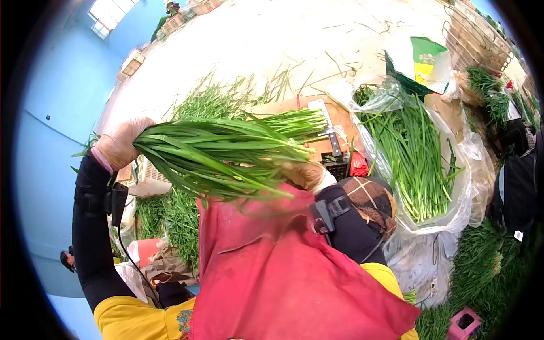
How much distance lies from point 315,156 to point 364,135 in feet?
0.655

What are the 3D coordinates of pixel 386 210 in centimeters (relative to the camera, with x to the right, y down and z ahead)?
(26.7, 10.5, 38.6)

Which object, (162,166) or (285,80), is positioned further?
(285,80)

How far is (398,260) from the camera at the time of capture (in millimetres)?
646

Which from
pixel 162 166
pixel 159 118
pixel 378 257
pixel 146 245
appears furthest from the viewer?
pixel 159 118

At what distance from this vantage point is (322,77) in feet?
3.490

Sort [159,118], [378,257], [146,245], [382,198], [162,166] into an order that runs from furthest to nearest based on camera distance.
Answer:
[159,118]
[146,245]
[382,198]
[378,257]
[162,166]

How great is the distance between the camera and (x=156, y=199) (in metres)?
1.057

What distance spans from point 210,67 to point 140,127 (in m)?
1.744

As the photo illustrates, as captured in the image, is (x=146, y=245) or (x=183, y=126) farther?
(x=146, y=245)

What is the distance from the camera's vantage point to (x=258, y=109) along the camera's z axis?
0.762 m

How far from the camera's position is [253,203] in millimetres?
452

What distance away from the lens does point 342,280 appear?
227 millimetres

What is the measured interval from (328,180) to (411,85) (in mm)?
546

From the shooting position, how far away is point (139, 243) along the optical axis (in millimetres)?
801

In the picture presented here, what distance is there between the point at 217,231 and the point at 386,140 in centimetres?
61.0

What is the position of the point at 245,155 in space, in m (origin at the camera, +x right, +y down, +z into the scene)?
(-0.067, -0.026, 0.307)

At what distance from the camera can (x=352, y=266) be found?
0.230 metres

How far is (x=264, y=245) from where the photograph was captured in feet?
1.020

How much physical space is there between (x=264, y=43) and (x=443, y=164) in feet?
5.650

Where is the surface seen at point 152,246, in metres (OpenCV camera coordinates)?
(-0.933, 0.542, 0.896)

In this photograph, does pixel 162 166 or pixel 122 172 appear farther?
pixel 122 172

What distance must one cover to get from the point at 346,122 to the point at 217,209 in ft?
1.833
